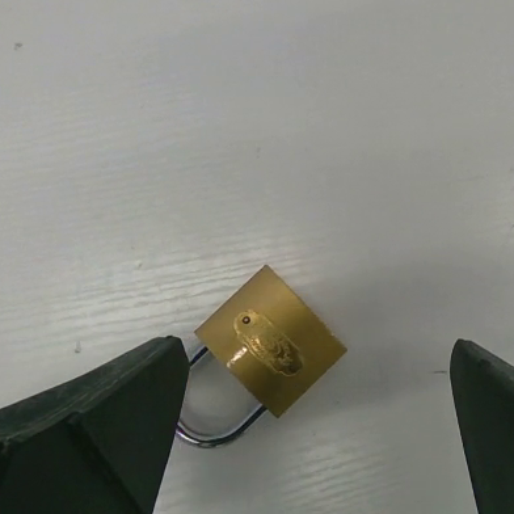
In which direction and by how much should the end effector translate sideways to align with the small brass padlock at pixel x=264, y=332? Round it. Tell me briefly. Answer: 0.02 metres to the left or so.
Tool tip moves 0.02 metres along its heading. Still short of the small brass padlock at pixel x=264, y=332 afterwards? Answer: yes
